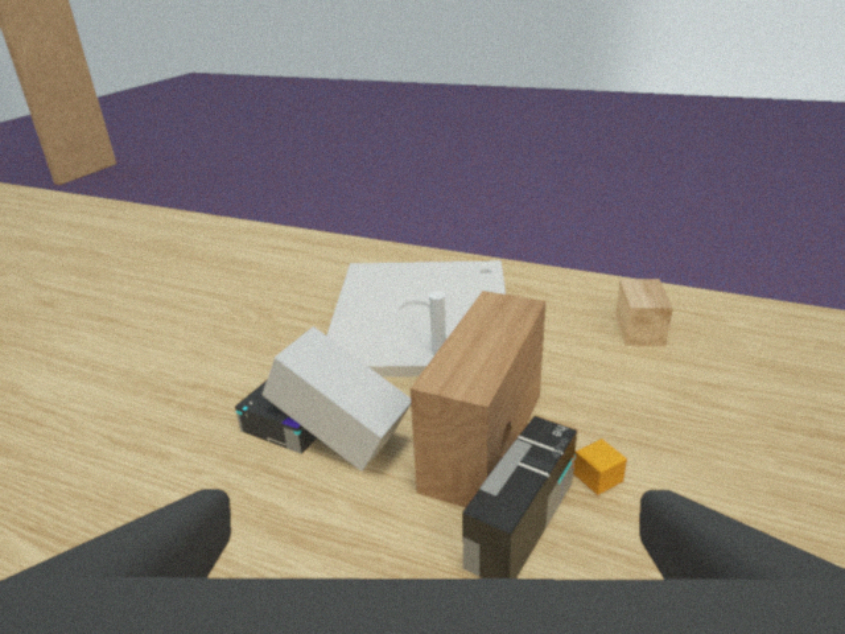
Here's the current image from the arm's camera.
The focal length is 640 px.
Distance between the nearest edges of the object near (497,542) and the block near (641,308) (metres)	0.170
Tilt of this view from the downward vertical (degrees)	59
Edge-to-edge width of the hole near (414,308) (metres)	0.029
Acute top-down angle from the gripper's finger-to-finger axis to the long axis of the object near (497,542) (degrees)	58
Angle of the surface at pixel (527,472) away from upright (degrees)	90
